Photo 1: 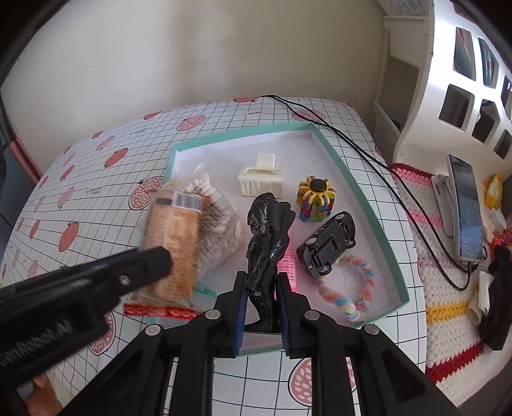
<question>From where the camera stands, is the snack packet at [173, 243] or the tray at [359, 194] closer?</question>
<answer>The snack packet.</answer>
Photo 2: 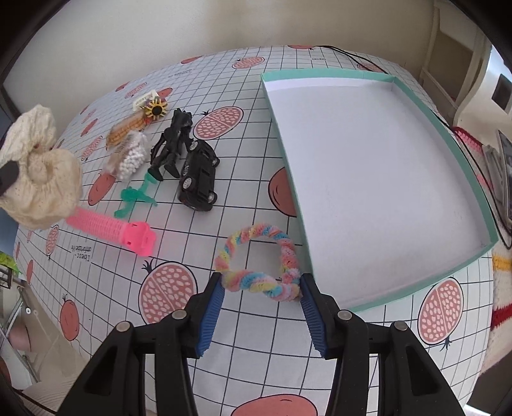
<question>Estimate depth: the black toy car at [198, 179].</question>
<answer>16.1cm.</answer>
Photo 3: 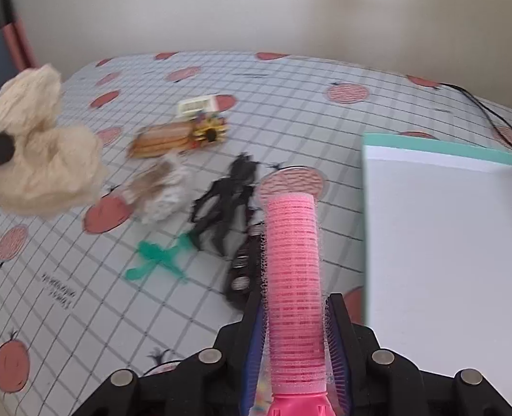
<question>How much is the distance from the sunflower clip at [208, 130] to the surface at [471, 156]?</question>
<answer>29.8cm.</answer>
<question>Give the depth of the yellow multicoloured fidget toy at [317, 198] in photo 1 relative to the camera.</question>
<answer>18.3cm.</answer>
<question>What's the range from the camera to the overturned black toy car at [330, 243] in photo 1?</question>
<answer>16.7cm.</answer>
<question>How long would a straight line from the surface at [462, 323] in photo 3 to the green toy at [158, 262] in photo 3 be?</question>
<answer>25.5cm.</answer>
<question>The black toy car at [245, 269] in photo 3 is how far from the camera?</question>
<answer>19.8cm.</answer>
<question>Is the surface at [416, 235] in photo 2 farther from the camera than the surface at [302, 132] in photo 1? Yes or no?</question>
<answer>No.</answer>
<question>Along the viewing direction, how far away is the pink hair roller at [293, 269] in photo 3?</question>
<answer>11.1cm.</answer>
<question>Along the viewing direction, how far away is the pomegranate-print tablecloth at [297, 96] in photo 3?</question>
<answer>40.2cm.</answer>
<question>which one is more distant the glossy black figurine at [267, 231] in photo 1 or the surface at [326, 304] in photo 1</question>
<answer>The surface at [326, 304] in photo 1.</answer>
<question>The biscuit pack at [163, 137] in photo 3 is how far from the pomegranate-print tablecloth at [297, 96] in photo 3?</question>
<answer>19.7cm.</answer>
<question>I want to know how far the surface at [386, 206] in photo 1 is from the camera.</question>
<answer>21.8cm.</answer>
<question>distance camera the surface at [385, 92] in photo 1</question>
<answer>35.5cm.</answer>
